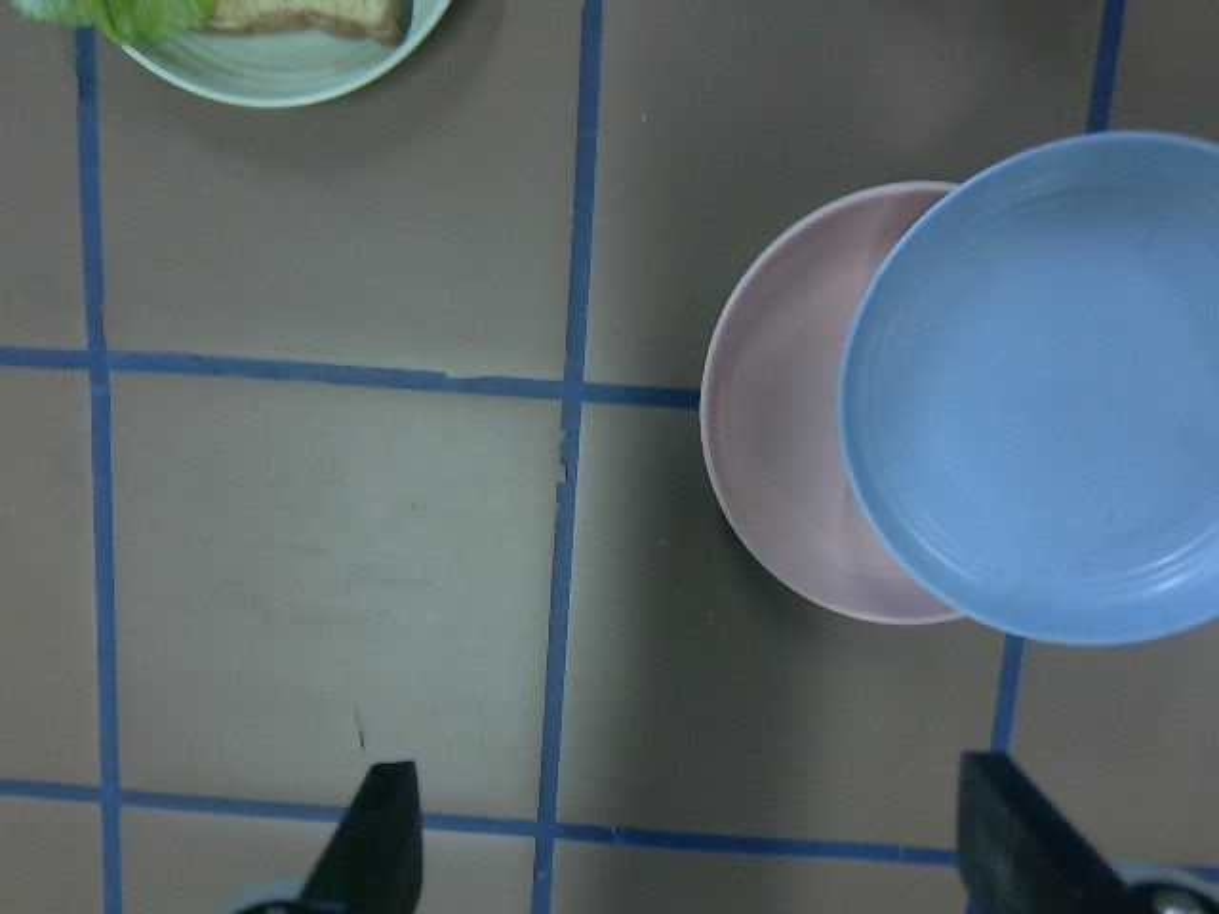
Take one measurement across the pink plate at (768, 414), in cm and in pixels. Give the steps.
Real span ≈ 19.0 cm
Opposite edges: (826, 205), (831, 607)
Span in pixels = sqrt((831 - 826)^2 + (607 - 205)^2) = 402 px
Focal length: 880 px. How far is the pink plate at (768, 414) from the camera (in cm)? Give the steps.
Distance from the camera = focal length * real span / span in pixels = 880 * 19.0 / 402 = 41.6 cm
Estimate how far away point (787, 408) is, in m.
0.441
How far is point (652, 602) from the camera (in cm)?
46.8
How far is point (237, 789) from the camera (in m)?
0.484
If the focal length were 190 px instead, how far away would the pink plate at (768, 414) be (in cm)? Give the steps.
Distance from the camera = focal length * real span / span in pixels = 190 * 19.0 / 402 = 9.0 cm
